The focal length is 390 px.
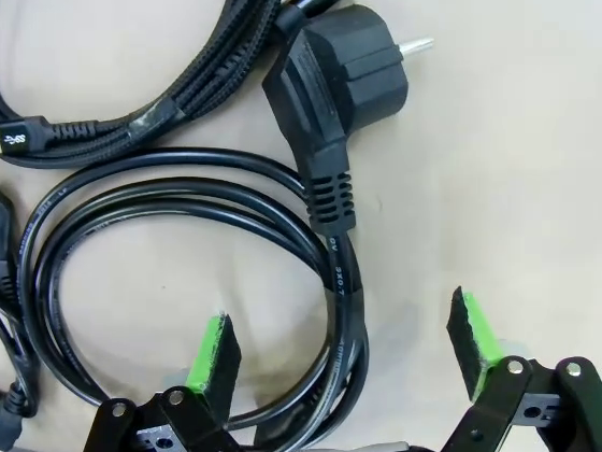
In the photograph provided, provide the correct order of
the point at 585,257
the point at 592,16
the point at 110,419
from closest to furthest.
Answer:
the point at 110,419, the point at 592,16, the point at 585,257

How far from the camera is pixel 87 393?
6.59 inches

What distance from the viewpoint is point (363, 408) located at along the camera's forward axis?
0.609 feet

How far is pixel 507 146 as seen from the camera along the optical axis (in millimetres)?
140

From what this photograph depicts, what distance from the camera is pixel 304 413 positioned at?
0.522 feet

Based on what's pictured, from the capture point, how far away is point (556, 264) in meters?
0.157

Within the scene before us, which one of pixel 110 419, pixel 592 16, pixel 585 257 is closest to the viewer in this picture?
pixel 110 419

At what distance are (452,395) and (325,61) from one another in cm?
17.3

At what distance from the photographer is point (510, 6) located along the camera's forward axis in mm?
121

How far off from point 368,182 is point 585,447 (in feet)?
0.379

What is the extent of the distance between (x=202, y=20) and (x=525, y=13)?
126 millimetres

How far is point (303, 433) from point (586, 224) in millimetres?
162

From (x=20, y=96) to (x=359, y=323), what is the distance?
0.175 m

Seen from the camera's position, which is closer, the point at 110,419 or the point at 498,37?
the point at 110,419

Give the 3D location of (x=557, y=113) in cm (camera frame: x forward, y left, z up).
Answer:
(13.4, -10.8, 4.7)

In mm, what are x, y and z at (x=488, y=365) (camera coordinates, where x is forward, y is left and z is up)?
(99, -54, -40)

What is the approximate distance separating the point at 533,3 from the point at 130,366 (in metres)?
0.252

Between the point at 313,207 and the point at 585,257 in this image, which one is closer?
the point at 313,207

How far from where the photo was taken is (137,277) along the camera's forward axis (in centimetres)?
16.2

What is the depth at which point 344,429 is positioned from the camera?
7.54 inches

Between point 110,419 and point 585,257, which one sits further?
point 585,257

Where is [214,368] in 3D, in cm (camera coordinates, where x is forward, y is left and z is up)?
(11.3, 2.6, -4.4)

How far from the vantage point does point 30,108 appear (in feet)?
0.448
